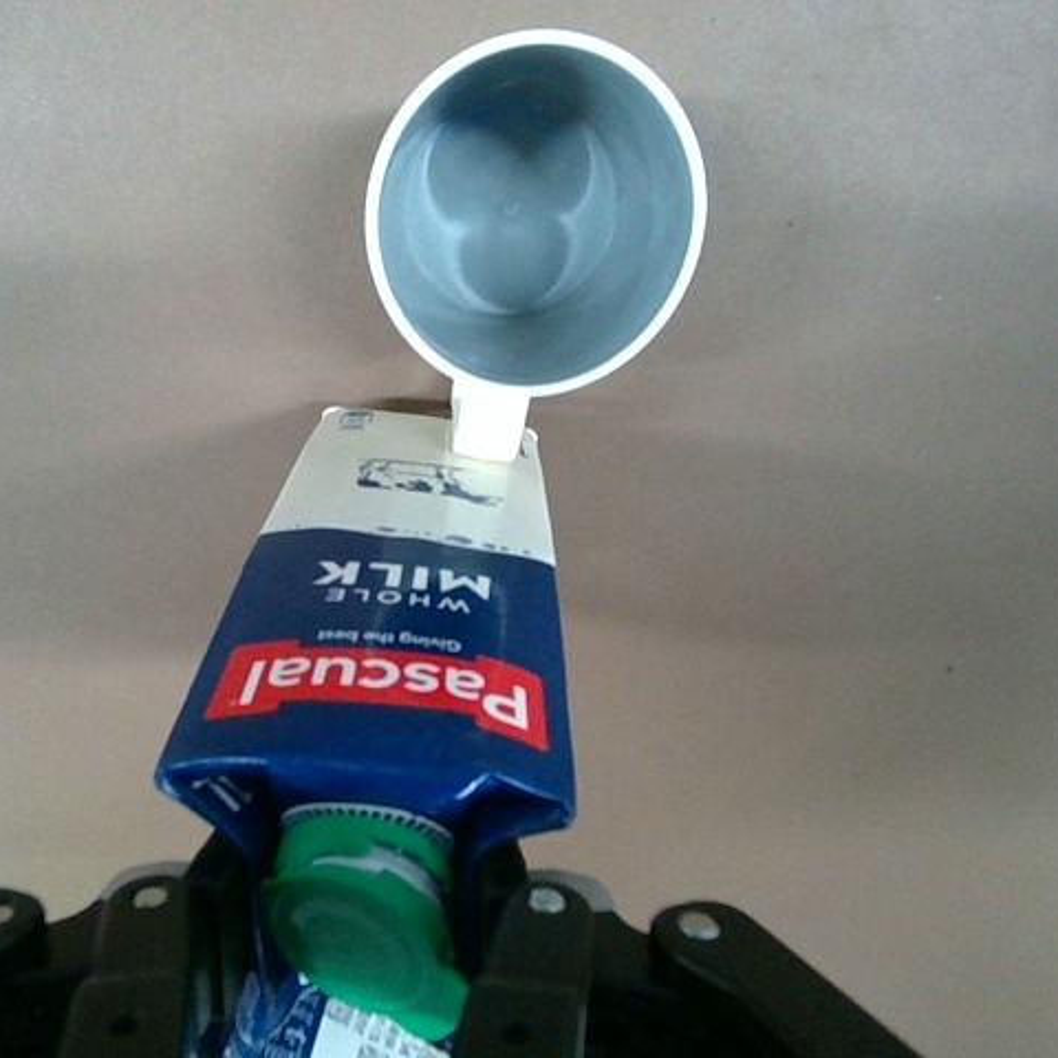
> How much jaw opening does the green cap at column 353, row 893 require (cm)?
approximately 2.6 centimetres
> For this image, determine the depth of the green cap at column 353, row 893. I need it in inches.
approximately 4.5 inches
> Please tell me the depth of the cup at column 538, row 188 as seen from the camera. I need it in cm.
approximately 28.3 centimetres
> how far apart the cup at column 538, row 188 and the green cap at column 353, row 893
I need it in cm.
approximately 24.0 centimetres
